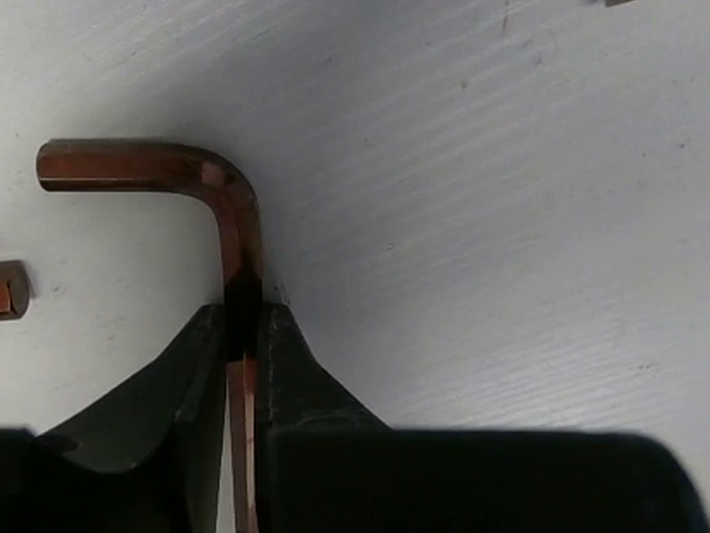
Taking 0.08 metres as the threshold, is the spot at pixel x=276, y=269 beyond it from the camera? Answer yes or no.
Yes.
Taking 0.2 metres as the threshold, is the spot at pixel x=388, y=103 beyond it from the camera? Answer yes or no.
No.
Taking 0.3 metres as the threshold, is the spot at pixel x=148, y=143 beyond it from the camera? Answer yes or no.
No.
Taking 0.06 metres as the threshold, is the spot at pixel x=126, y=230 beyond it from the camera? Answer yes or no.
Yes.
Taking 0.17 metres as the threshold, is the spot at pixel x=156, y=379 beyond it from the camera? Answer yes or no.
No.
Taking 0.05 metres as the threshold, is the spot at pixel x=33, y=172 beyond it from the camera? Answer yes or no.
Yes.
